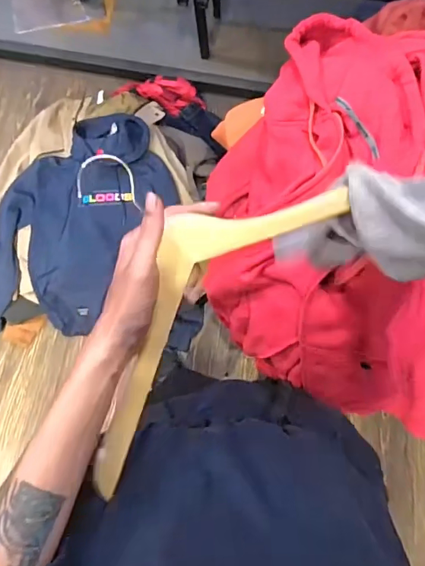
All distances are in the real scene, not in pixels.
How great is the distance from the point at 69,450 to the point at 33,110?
1544 millimetres

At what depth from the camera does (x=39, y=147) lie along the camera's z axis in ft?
4.606

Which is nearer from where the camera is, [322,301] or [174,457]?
[174,457]

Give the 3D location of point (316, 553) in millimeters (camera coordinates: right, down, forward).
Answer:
(75, 189, 348)

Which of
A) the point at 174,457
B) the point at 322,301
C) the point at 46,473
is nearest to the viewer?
the point at 46,473

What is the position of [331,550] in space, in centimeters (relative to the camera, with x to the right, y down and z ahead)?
(8.6, 18.7, 34.7)

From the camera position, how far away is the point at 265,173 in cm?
76.1

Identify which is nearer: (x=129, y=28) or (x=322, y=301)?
(x=322, y=301)

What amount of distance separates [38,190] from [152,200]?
3.636ft

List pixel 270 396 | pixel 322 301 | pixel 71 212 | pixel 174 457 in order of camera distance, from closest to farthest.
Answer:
pixel 174 457, pixel 270 396, pixel 322 301, pixel 71 212

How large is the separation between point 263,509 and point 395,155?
19.40 inches

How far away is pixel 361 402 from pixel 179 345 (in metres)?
0.728

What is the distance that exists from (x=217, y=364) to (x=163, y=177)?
2.034 ft

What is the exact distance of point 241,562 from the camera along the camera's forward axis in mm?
350

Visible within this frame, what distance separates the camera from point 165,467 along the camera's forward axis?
1.505 feet

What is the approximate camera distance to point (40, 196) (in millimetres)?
1333

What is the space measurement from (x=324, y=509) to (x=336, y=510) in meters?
0.010

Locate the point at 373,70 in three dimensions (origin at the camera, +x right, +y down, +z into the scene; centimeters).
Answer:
(24.9, -32.9, 62.5)

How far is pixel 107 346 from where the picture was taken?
377mm

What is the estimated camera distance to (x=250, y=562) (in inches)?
13.76

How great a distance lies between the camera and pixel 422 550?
1350 mm

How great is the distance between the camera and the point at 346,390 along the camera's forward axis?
0.837 m
